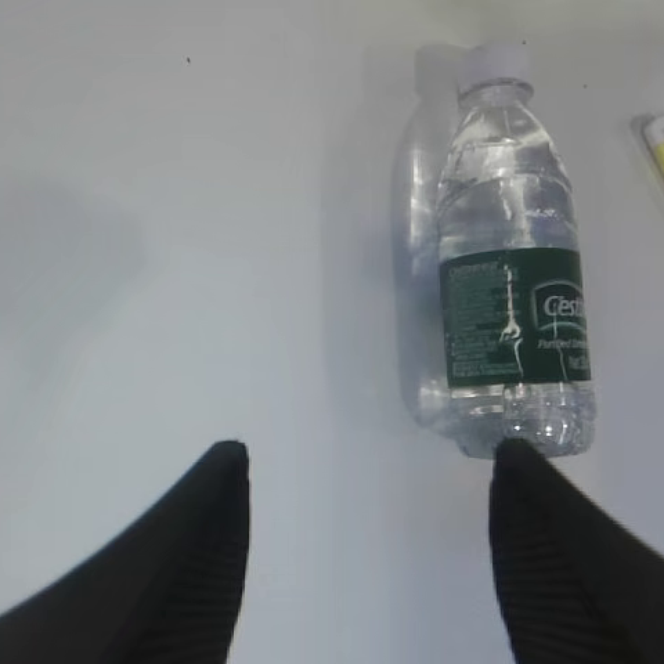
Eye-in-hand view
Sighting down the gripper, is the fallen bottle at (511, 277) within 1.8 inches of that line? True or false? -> False
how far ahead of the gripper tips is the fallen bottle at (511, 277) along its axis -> Roughly 15 centimeters
